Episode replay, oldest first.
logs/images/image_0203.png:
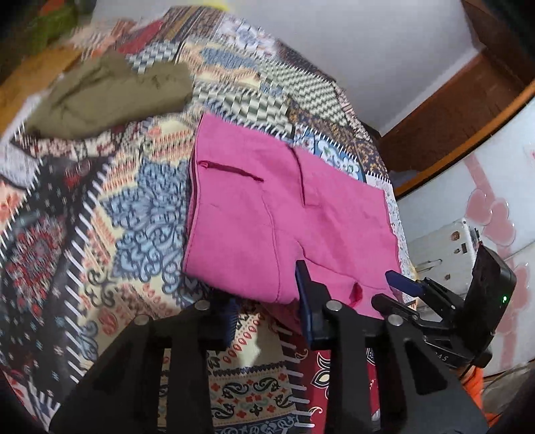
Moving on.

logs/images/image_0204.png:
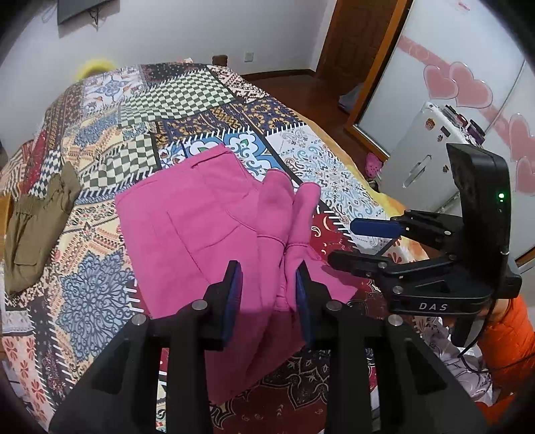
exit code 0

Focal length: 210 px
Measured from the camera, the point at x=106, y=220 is 21.0 centimetres away.
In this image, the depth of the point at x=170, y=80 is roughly 43.2 centimetres.
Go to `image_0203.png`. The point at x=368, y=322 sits 6.8 centimetres from the camera.
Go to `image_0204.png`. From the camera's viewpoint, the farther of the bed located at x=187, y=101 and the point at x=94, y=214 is the bed located at x=187, y=101.
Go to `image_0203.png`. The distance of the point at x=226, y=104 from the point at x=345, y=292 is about 25.7 centimetres.
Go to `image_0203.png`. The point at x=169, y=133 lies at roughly 17.4 centimetres from the camera.
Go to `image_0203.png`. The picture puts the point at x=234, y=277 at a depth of 10.4 centimetres.
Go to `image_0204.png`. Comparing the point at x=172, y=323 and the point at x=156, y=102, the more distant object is the point at x=156, y=102.
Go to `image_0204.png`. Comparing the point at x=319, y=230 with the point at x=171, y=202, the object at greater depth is the point at x=319, y=230.
